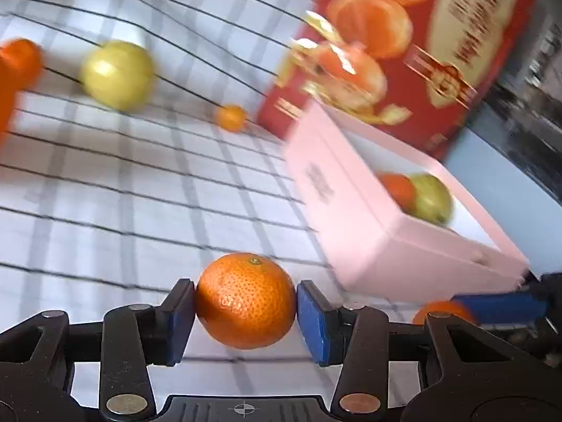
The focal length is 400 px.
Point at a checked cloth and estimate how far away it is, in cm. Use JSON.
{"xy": [82, 224], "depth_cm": 20.4}
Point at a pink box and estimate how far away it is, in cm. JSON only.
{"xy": [375, 235], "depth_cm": 24.7}
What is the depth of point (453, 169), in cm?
51.2
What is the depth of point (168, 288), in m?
0.196
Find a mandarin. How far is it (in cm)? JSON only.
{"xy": [246, 300], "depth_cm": 13.1}
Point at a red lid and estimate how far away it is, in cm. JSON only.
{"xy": [415, 13], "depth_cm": 37.9}
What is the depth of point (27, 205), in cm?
19.5
